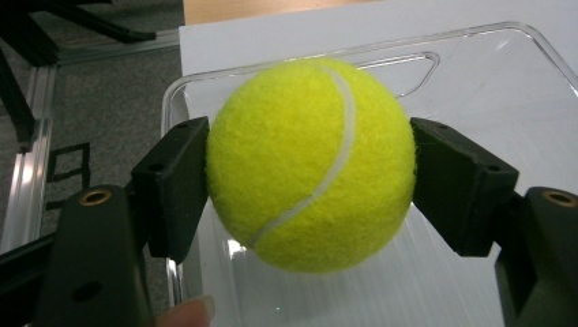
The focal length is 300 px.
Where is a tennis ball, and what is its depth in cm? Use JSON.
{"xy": [311, 146], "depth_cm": 8.0}
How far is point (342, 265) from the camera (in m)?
0.090
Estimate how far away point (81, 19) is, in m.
1.011
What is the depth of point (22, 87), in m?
1.025
